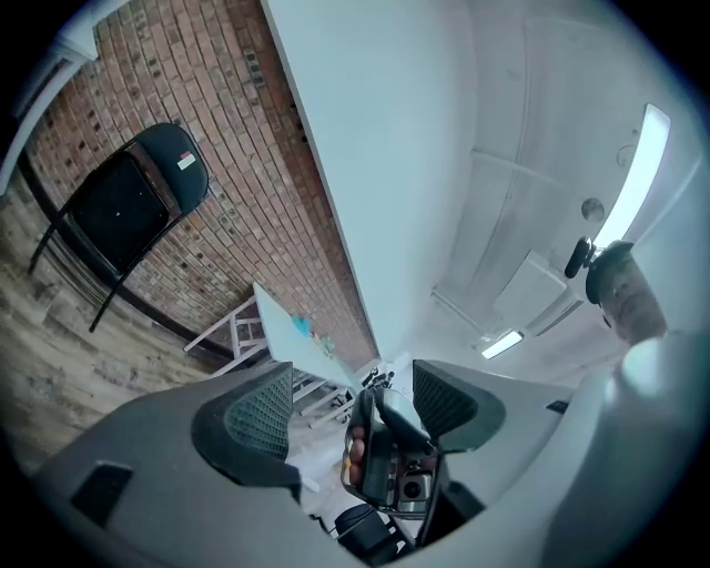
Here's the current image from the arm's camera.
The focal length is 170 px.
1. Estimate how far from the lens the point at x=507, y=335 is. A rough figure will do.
About 192 centimetres.
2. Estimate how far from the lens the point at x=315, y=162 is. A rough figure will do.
About 76 centimetres.
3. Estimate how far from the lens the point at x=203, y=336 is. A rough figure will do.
About 85 centimetres.
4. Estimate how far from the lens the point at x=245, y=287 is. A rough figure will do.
About 100 centimetres.
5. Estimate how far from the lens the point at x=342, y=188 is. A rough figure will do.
About 87 centimetres.
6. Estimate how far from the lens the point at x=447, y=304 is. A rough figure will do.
About 275 centimetres.
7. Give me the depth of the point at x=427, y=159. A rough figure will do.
Looks like 106 centimetres.
